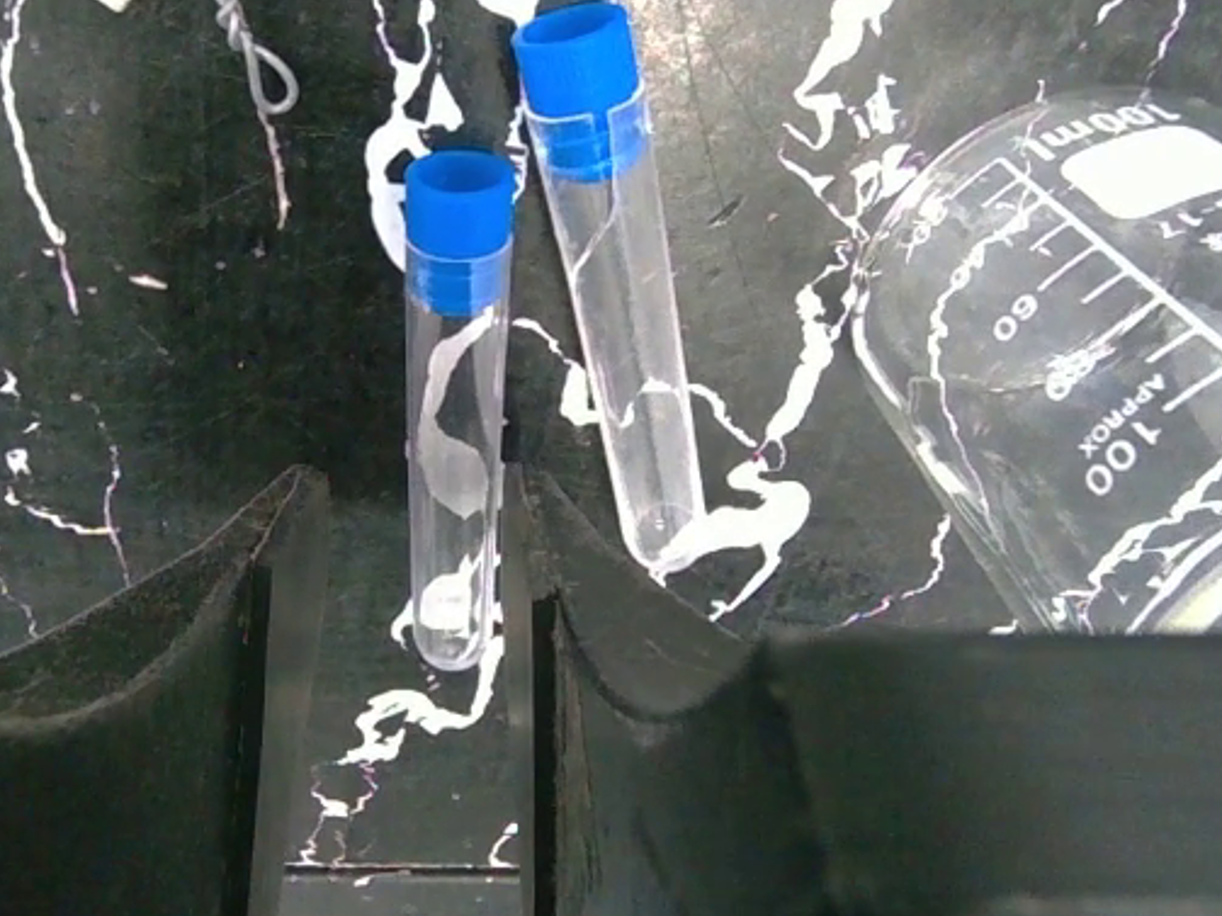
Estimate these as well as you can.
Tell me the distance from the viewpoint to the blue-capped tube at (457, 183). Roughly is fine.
5 inches
